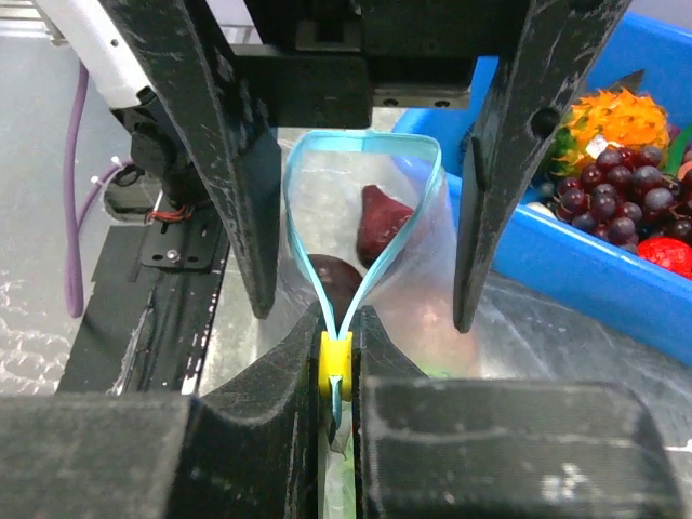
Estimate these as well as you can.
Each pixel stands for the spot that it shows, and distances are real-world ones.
**How far apart, point to point, are point (274, 40) and point (71, 294)?**
15.3 in

**How far apart, point to point, are point (138, 257) and point (0, 368)?**
5.8 in

**How far apart, point to point, are point (94, 292) and point (642, 191)?**
19.6 in

**Estimate depth: point (0, 368).**
16.4 in

**Determine the additional camera distance of point (71, 294) over point (642, 191).**
2.6 in

**How far from the camera would you say point (92, 157) is?**
21.2 in

